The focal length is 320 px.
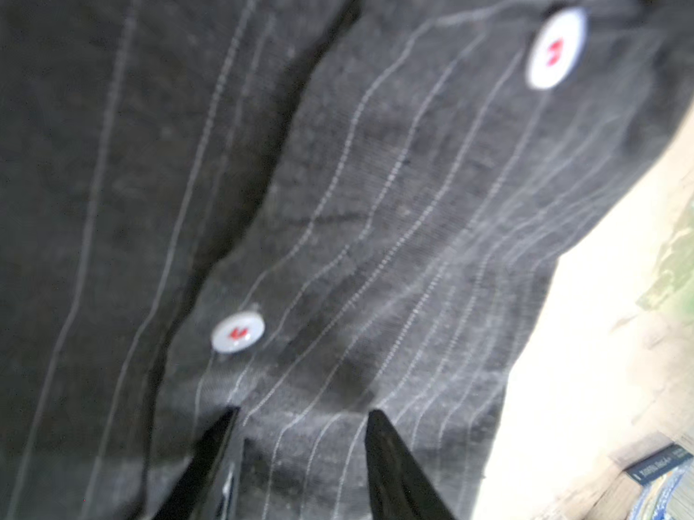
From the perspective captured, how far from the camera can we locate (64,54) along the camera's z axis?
0.04m

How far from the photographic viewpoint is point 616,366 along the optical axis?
1.020 feet

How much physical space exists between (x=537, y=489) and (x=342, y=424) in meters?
0.38

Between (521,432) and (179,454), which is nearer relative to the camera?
(179,454)

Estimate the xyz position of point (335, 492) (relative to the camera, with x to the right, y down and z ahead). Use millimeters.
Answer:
(-5, 76, 114)

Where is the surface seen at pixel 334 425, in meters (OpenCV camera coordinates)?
(-0.005, 0.051, 0.107)

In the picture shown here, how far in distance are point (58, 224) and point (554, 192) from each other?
118mm

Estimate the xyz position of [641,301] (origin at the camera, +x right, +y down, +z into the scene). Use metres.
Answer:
(0.215, 0.028, 0.269)

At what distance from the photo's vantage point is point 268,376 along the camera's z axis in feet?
0.30

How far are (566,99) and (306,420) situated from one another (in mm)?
106

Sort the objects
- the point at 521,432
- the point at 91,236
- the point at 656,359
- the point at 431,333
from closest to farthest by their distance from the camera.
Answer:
the point at 91,236 < the point at 431,333 < the point at 521,432 < the point at 656,359

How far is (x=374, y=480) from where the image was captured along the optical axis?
0.301ft

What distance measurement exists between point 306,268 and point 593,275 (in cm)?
20.7

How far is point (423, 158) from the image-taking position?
0.07 meters

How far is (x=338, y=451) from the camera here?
11.0cm

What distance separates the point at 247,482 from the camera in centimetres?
10.1

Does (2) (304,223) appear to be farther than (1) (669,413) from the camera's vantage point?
No

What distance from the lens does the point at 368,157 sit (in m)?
0.07

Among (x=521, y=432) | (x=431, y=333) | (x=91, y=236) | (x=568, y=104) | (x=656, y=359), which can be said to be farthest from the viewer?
(x=656, y=359)

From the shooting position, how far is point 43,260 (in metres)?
0.05

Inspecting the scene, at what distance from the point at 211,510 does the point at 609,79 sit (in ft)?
0.41

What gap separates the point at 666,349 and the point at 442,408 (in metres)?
0.34

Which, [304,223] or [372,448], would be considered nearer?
[304,223]
